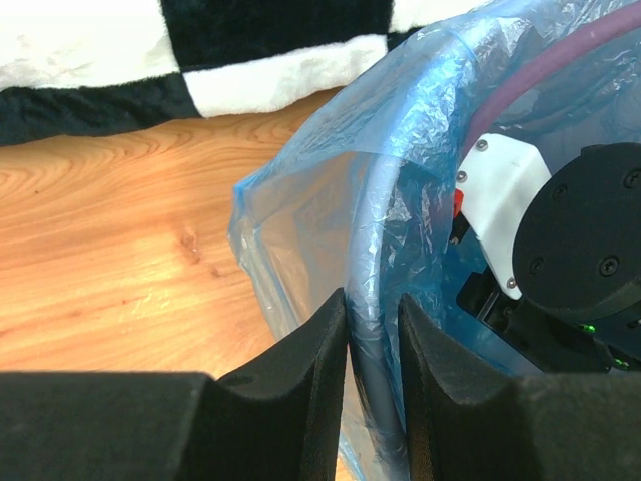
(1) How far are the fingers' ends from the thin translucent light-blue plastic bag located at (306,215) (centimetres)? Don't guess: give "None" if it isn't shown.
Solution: 3.8 centimeters
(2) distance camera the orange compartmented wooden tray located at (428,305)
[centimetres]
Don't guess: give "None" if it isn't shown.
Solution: None
